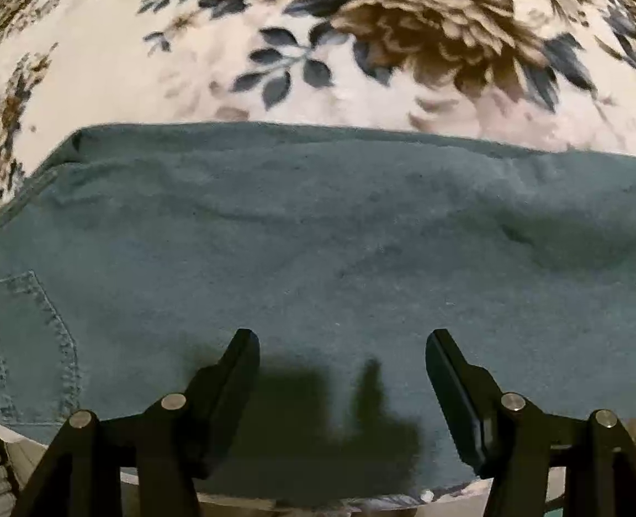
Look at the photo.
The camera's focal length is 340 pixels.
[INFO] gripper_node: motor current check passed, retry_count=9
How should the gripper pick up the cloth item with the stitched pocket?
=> Pinch a fold or edge of the fabric gently and lift it slowly so it doesn't bunch up or drag the cloth beneath.
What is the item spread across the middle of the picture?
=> It is a blue-green garment that looks like a pair of denim pants.
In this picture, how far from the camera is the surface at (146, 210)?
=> About 8.2 inches.
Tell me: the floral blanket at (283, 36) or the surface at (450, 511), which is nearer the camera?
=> The floral blanket at (283, 36).
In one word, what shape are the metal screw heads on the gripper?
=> Round
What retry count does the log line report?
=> 9 retries
